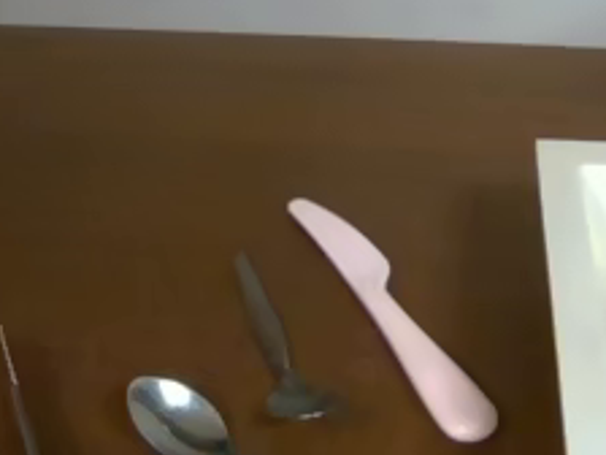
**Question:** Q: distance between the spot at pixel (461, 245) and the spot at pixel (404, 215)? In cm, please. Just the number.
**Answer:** 3.7

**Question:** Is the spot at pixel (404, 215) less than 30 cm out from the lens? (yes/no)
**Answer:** no

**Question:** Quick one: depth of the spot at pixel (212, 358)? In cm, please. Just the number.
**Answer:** 36.1

